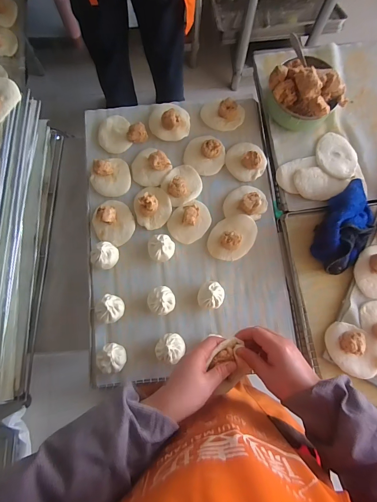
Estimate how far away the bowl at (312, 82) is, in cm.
61.0
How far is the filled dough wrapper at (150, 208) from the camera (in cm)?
60.9
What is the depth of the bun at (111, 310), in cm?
56.4
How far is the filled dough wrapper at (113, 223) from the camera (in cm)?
60.4
